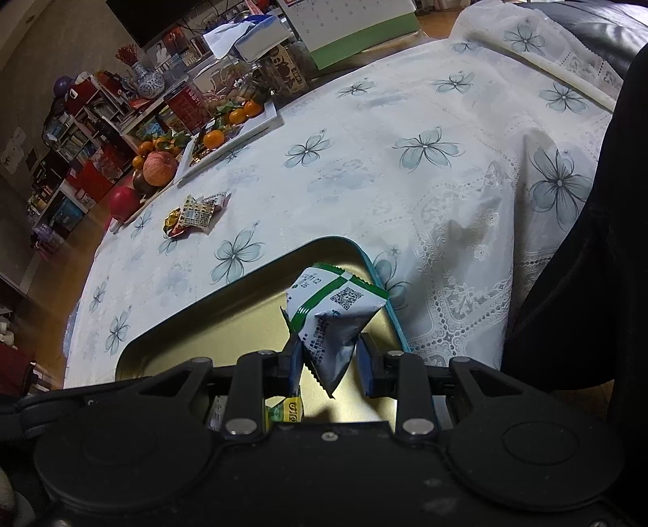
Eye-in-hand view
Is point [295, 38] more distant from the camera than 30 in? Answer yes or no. no
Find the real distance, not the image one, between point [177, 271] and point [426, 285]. Around 324 mm, point to point.
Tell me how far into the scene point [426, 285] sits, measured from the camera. I'd say 236 mm.
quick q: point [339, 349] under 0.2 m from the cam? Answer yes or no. yes
